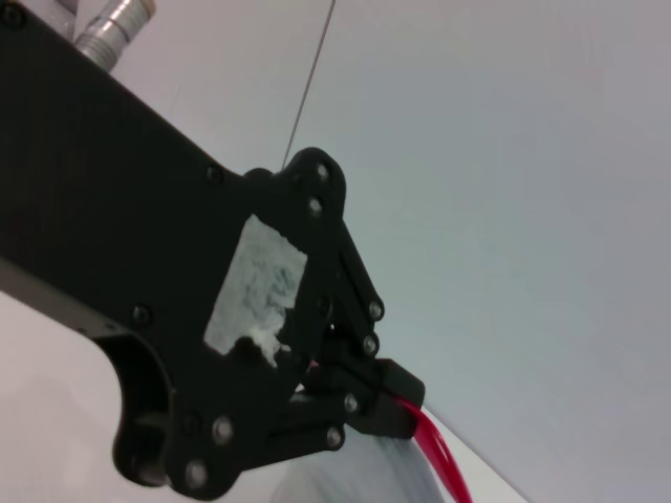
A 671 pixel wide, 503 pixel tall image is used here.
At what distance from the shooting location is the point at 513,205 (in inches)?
14.99

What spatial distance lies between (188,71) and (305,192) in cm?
50.6

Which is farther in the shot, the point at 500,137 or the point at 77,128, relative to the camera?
the point at 500,137

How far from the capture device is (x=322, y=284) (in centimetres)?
13.1

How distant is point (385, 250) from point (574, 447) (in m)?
0.176

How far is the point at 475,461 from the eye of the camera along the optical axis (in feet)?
1.366

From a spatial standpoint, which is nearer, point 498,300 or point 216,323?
point 216,323

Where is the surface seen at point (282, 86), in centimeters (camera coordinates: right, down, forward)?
(-4.8, -13.3, 50.8)

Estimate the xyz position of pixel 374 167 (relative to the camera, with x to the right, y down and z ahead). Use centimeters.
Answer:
(2.3, -6.1, 45.2)

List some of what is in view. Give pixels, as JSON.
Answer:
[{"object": "red strip", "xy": [440, 461]}]

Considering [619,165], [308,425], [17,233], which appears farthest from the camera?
[619,165]

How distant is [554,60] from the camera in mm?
351

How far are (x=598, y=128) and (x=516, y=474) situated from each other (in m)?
0.217

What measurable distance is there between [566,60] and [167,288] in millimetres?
304

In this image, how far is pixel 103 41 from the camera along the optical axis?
115 millimetres

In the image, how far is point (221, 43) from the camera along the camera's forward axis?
552 mm

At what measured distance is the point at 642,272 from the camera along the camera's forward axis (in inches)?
13.14

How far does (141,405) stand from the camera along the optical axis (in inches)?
4.52
